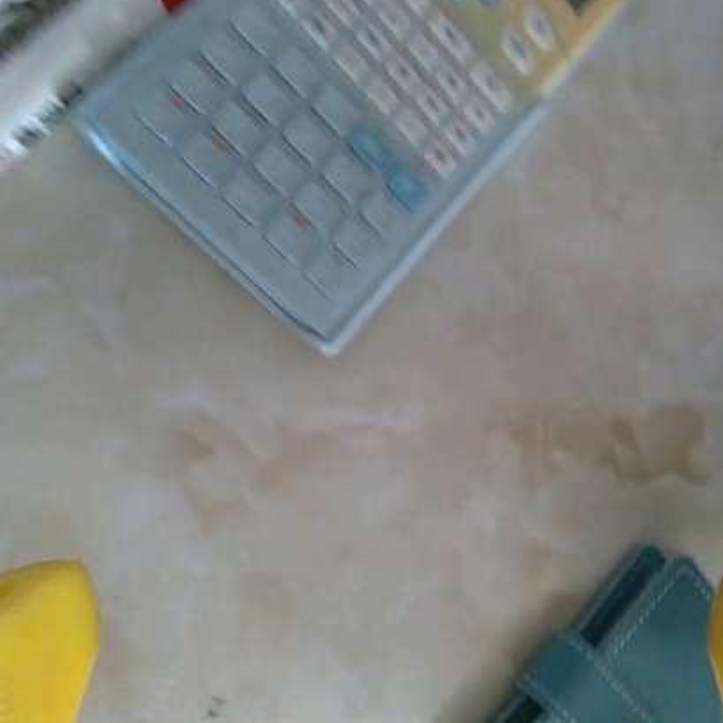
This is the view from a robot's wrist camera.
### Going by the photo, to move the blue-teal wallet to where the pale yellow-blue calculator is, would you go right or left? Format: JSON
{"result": "left"}

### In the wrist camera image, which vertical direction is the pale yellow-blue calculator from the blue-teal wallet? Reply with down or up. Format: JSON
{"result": "up"}

